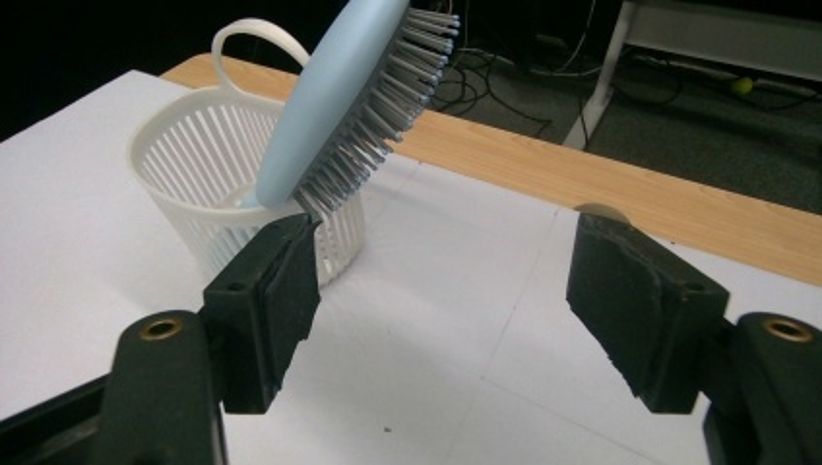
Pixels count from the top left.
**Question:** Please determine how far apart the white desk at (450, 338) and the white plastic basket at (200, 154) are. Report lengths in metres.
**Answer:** 0.216

